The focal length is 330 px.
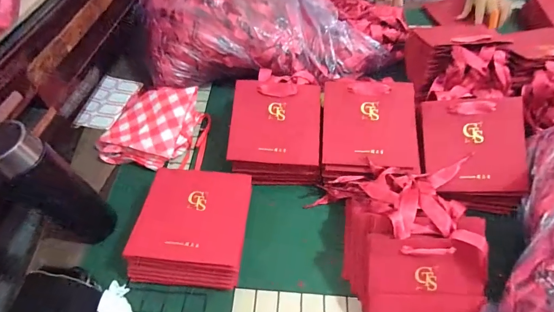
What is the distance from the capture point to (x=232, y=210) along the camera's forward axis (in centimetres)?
47.5

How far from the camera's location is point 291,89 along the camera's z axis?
548mm

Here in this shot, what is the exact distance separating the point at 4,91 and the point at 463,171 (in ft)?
2.012

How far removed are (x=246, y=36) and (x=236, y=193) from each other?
0.295 meters

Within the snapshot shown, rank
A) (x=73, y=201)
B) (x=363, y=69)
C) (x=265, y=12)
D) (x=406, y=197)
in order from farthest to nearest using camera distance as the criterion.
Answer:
(x=363, y=69) > (x=265, y=12) > (x=73, y=201) > (x=406, y=197)

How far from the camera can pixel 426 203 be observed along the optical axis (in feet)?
1.404

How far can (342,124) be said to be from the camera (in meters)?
0.522

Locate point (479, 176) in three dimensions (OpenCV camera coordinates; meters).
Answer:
(0.298, 0.030, 0.492)

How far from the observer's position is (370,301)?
413 mm

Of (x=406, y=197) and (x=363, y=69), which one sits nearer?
(x=406, y=197)

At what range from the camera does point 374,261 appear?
0.411 m

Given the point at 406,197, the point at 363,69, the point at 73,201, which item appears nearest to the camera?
the point at 406,197

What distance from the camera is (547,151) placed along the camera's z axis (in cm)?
47.7

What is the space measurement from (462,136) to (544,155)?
0.359 ft

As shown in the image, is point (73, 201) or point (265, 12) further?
point (265, 12)

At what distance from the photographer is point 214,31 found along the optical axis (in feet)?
1.967

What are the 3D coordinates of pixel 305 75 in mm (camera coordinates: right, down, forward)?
(49, -137, 570)

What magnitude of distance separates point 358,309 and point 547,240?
0.239 metres

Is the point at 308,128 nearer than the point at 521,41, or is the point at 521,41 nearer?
the point at 308,128

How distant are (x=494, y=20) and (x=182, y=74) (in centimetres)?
71.7

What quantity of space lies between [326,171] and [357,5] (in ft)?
1.356

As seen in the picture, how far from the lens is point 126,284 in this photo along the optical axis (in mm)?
458

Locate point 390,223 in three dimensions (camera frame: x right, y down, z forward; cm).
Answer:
(13.9, 8.2, 40.8)
